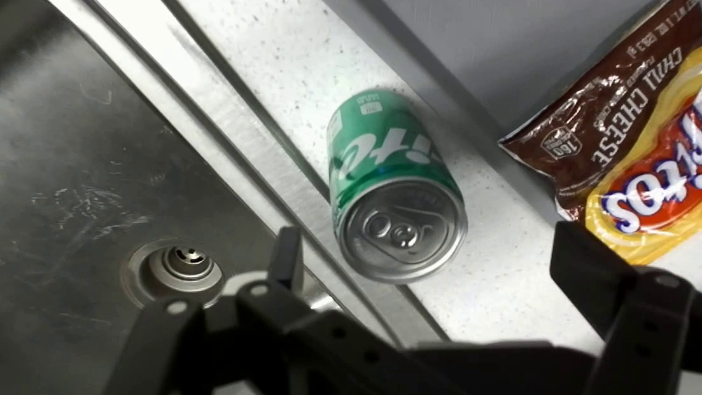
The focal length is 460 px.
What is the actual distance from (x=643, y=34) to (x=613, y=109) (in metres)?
0.041

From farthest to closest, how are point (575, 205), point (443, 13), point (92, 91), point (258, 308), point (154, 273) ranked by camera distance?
point (154, 273) → point (92, 91) → point (575, 205) → point (443, 13) → point (258, 308)

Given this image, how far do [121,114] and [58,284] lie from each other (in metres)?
0.210

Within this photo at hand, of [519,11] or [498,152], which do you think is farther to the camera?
[498,152]

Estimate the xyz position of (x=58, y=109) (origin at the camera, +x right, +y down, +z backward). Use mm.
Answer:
(-241, -73, -377)

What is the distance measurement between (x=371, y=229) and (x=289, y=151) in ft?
0.358

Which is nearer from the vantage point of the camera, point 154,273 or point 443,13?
point 443,13

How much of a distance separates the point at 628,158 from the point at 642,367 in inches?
8.66

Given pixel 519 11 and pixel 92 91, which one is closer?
pixel 519 11

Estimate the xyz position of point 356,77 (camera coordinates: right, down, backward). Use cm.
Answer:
(0.3, -6.8, -26.1)

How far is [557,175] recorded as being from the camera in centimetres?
27.7

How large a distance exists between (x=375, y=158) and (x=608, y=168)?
0.156 metres

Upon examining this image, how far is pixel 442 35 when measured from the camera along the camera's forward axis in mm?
251

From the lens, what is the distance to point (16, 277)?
459mm

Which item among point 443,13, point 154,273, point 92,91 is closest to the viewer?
point 443,13

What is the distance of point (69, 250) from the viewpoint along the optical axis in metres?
0.453

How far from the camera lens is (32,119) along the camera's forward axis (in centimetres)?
38.0

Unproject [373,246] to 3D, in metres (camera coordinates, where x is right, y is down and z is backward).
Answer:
(0.009, 0.020, -0.195)

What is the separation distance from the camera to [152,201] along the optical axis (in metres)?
0.435

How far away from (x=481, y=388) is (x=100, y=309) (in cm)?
51.5

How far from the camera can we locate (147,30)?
0.769ft

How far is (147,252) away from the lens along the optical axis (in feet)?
1.540

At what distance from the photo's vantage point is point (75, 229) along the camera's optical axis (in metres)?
0.441
